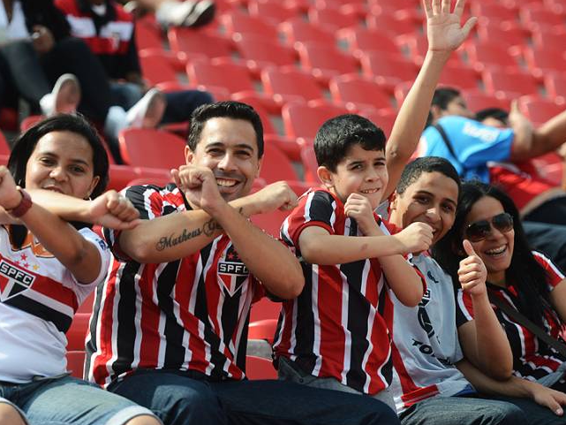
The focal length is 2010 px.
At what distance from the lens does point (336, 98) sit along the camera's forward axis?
1418 cm

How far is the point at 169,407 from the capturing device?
14.7 ft

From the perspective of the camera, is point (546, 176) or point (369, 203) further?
point (546, 176)

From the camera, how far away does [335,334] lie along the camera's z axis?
5.16 meters

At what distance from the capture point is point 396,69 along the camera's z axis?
16.4 metres

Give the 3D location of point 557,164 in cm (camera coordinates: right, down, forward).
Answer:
(174, -30, 1272)

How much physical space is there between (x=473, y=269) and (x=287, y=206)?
63 cm

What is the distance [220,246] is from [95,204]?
68 cm

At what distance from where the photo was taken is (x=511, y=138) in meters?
8.80

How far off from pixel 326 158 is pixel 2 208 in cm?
123

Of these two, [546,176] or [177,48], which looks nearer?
[546,176]

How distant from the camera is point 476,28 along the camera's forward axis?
19872mm

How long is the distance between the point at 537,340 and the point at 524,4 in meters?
16.6

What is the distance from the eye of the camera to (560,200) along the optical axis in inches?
368

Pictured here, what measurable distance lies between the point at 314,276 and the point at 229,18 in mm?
11239

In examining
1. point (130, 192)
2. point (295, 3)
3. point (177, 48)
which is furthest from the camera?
point (295, 3)

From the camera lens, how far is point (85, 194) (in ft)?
17.1

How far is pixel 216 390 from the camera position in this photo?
190 inches

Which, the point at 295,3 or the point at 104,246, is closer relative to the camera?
the point at 104,246

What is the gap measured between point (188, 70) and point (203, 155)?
8167mm

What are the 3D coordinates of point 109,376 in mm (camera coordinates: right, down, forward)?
(-421, 398, 4872)

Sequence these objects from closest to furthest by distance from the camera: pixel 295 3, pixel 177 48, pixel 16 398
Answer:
pixel 16 398 < pixel 177 48 < pixel 295 3

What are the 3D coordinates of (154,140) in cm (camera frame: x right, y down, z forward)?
(-64, -36, 999)
